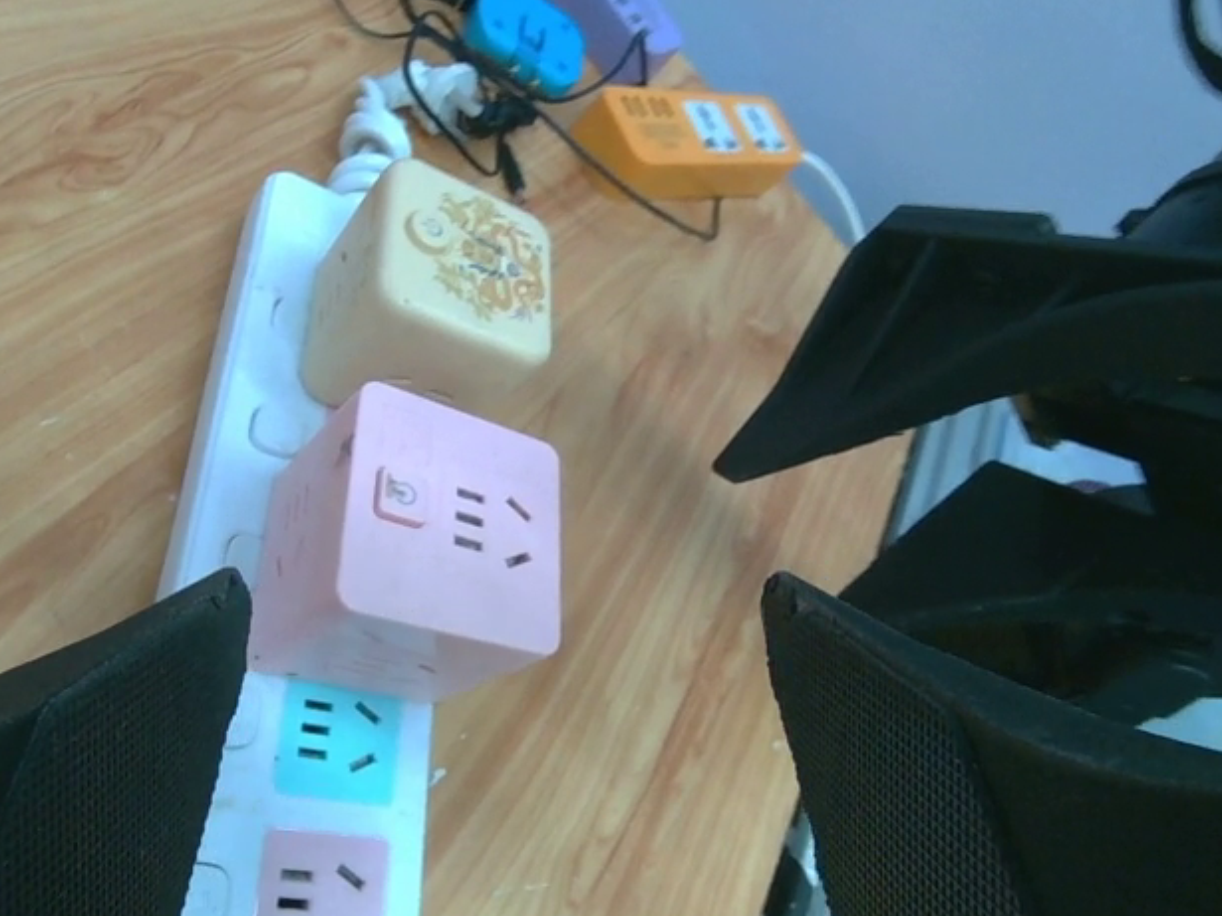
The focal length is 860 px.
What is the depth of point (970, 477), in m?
0.27
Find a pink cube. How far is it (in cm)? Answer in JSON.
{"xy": [406, 597], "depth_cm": 18.8}
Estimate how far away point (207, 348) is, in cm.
28.7
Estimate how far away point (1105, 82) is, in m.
0.50
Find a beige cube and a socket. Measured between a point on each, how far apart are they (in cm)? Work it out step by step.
Beige cube: pixel (430, 305), depth: about 22.8 cm
Socket: pixel (324, 867), depth: about 21.3 cm
Gap in the image plane: about 14.5 cm
Depth gap = 22.8 - 21.3 = 1.5 cm
Straight-line distance = sqrt(gap in the image plane^2 + depth gap^2) = sqrt(14.5^2 + 1.5^2) = 14.6 cm
